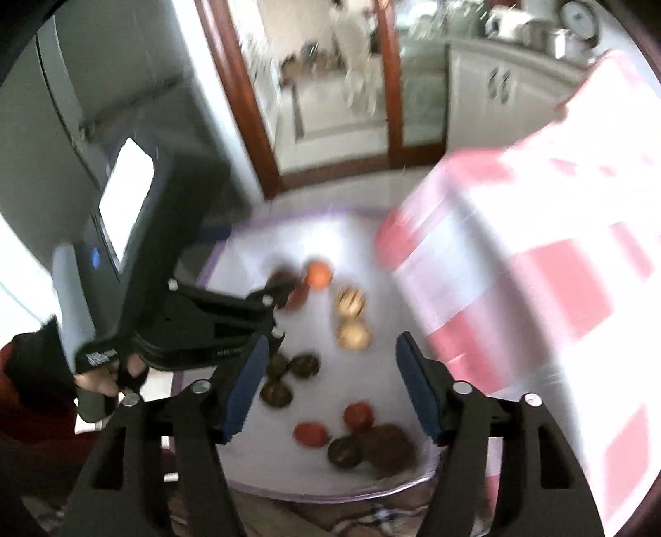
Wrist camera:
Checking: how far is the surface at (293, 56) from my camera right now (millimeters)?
Roughly 2563 millimeters
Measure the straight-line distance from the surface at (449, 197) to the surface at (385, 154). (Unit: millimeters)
Roughly 1542 millimeters
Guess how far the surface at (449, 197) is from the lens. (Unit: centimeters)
Roughly 15.8 centimeters
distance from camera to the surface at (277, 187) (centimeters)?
Roughly 139.9 centimeters
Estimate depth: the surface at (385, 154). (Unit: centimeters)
Roughly 149.6 centimeters
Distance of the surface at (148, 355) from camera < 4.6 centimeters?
Nope
